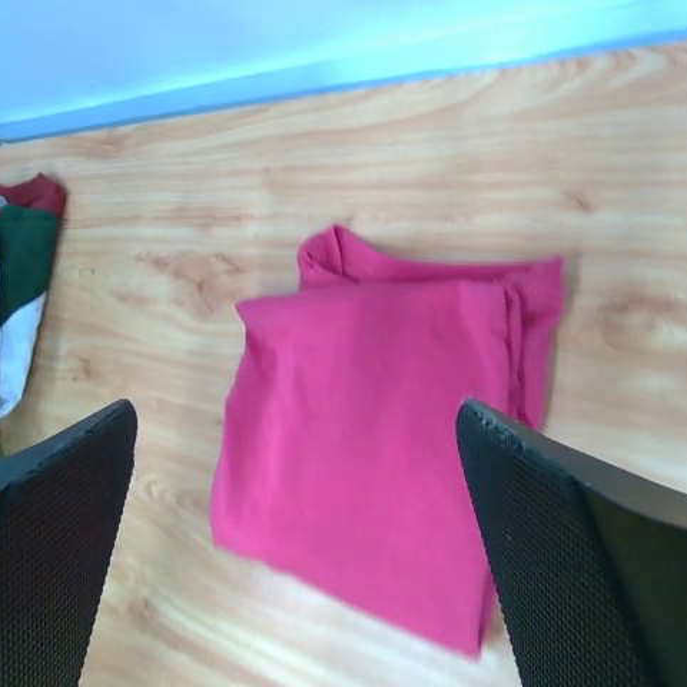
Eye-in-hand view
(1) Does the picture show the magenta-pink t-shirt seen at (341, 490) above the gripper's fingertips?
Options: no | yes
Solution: no
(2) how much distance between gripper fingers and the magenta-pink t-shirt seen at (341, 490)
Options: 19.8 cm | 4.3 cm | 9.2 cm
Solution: 19.8 cm
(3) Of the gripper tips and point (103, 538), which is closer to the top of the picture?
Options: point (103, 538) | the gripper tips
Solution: the gripper tips
